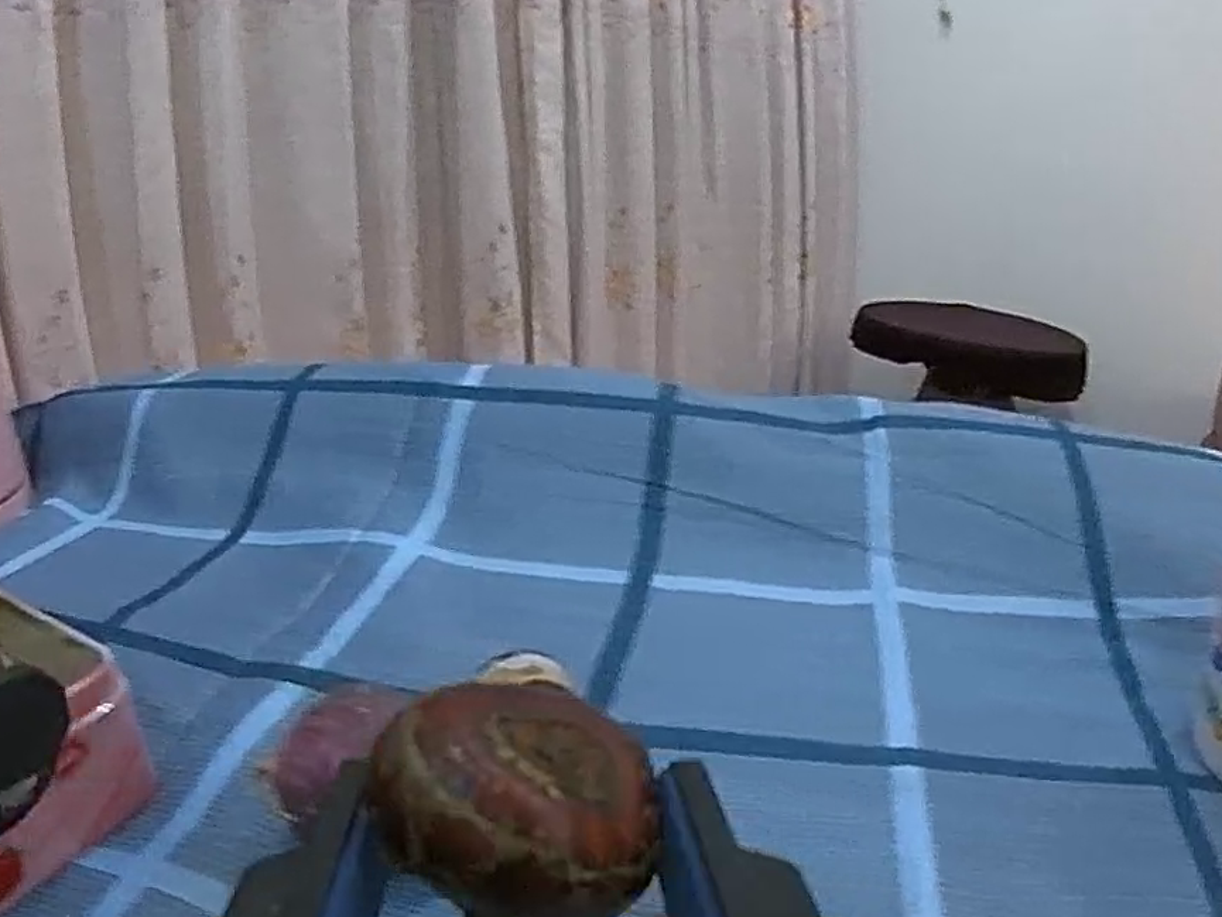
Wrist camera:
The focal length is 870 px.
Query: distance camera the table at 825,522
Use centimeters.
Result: Somewhere near 37.3 cm.
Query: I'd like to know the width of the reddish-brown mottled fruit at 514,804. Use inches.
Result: roughly 1.5 in
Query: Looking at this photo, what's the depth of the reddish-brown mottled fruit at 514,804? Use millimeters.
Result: The depth is 96 mm.
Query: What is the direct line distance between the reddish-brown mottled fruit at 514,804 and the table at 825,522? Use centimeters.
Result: 31.4 cm
